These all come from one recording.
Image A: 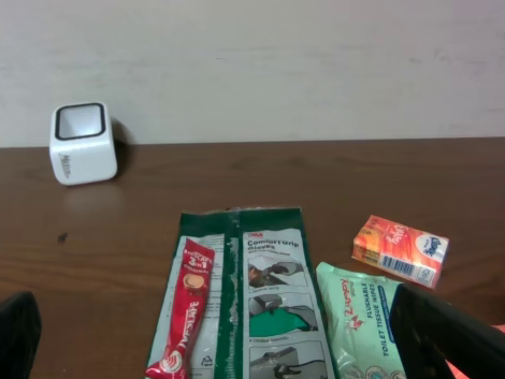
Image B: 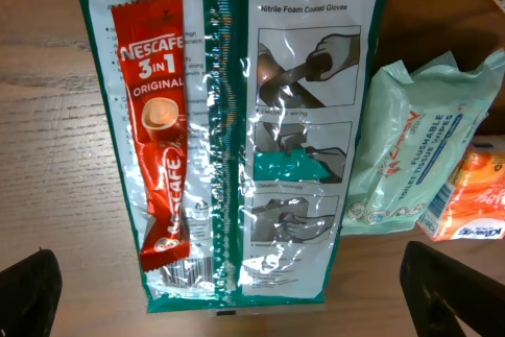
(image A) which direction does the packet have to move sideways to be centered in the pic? Right
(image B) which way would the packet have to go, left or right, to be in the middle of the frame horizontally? Left
